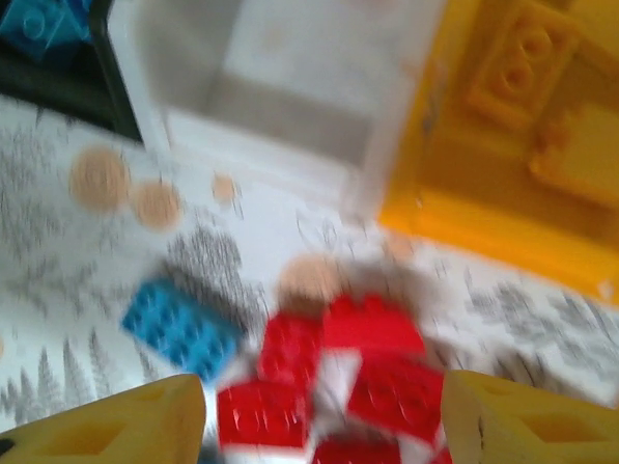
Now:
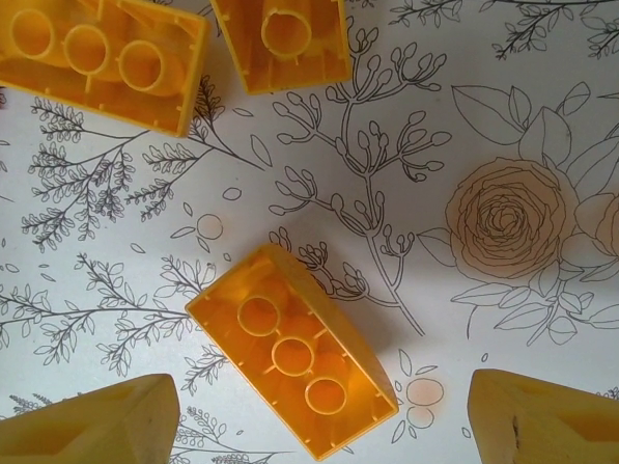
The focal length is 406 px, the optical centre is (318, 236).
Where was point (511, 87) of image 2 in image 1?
out of view
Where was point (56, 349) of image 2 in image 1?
out of view
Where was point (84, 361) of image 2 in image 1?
out of view
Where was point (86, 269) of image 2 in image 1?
out of view
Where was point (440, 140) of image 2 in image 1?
out of view
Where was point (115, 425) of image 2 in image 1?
on the gripper
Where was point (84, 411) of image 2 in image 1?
on the gripper
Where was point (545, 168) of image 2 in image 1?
out of view
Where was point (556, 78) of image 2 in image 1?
out of view
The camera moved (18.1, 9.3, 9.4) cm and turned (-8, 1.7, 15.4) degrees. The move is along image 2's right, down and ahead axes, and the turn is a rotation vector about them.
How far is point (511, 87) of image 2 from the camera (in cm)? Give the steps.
In image 1: out of view, so can't triangulate
Estimated depth ≈ 12.0 cm
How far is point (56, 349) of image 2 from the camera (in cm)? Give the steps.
In image 1: out of view, so can't triangulate
Estimated depth ≈ 15.2 cm
